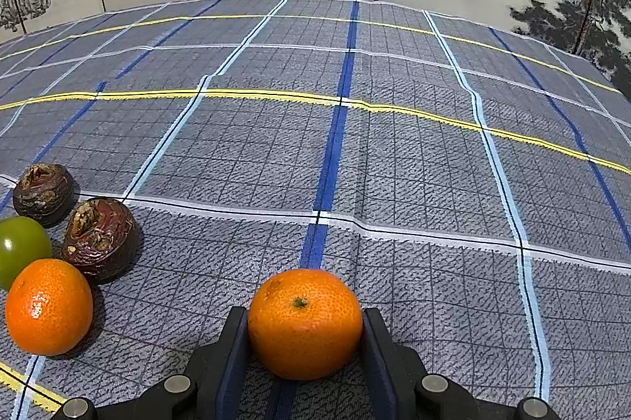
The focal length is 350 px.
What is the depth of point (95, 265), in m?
0.126
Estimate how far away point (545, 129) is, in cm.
22.6
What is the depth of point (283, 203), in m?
0.167
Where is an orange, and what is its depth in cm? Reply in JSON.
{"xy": [303, 314], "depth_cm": 10.2}
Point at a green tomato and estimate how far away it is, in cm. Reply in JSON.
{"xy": [17, 239], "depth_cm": 11.5}
